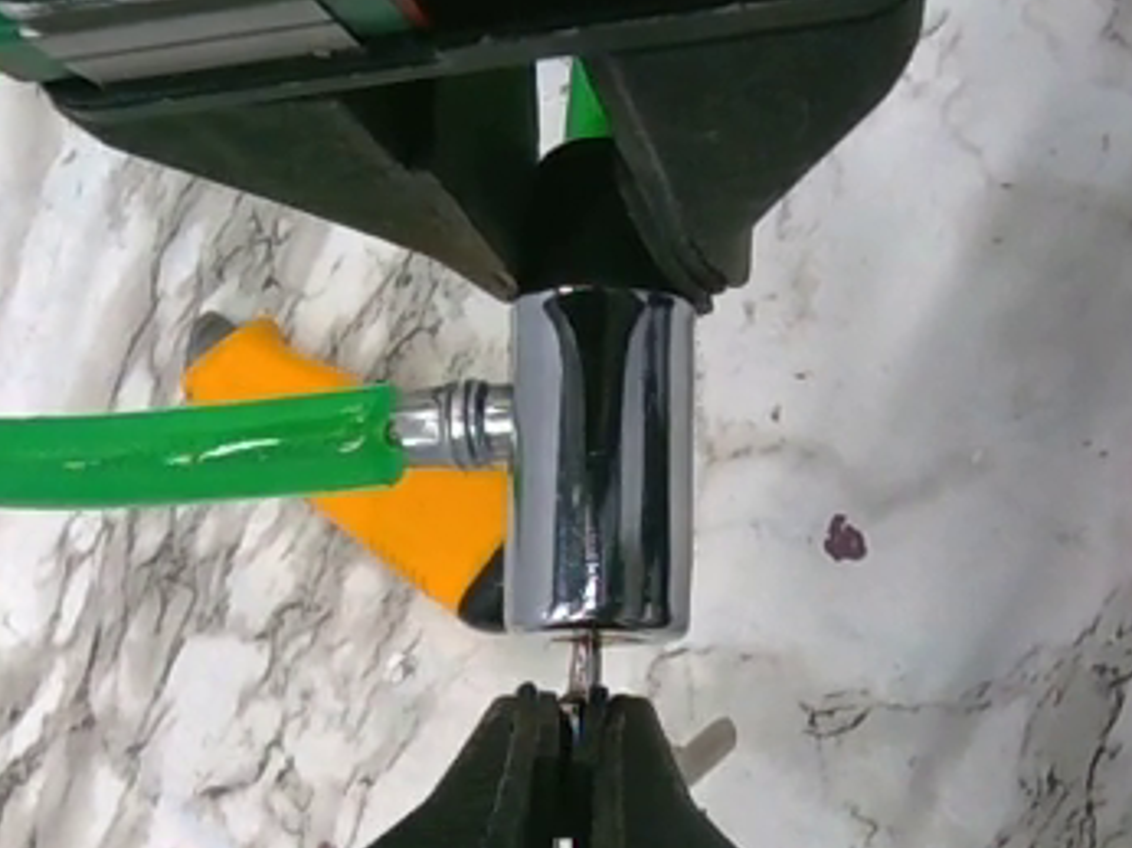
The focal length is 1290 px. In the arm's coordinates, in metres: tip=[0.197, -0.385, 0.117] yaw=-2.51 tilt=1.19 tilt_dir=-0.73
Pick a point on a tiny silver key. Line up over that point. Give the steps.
Tiny silver key: at (583, 659)
Where the gripper would land: (850, 794)
Offset right in the image ≈ 0.002 m
Offset up in the image ≈ 0.007 m
Image right, in the arm's axes = (cos(yaw), sin(yaw)) = (cos(-2.51), sin(-2.51)) = (-0.807, -0.590)
Image up, in the arm's axes = (-sin(yaw), cos(yaw)) = (0.590, -0.807)
Move = offset right × image right + offset up × image up = 0.002 × (-0.807, -0.590) + 0.007 × (0.590, -0.807) = (0.003, -0.007) m
New position = tip + move = (0.197, -0.385) + (0.003, -0.007) = (0.200, -0.392) m
Length of the move = √(0.003² + (-0.007)²) = 0.008 m
Lined up before moving (within 0.02 m)? 0.008 < 0.02, so yes
